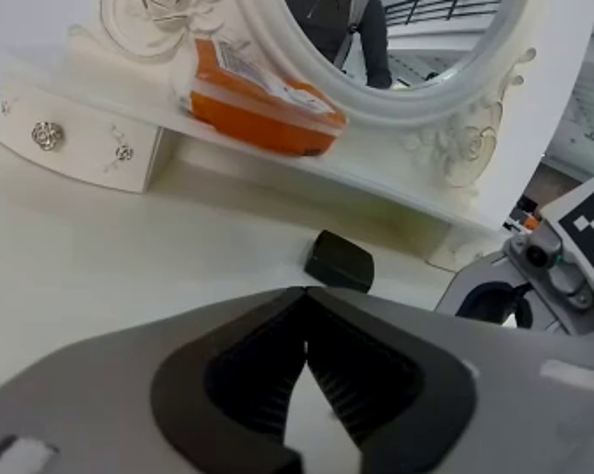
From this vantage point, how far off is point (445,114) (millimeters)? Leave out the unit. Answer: 343
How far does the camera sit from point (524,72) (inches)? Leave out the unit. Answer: 12.9
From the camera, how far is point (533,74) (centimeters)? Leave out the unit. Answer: 33.7
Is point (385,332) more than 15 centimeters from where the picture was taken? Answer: No
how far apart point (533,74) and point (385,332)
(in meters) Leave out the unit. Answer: 0.599
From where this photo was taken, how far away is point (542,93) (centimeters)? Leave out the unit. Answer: 38.2
